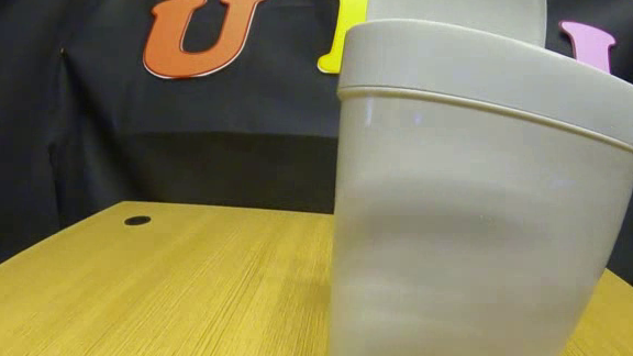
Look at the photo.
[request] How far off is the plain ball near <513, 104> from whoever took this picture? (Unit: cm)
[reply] plain ball not found
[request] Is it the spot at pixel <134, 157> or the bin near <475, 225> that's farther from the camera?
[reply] the spot at pixel <134, 157>
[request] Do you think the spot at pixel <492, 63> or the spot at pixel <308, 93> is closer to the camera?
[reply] the spot at pixel <492, 63>
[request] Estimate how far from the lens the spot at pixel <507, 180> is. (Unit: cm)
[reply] 14.8 cm
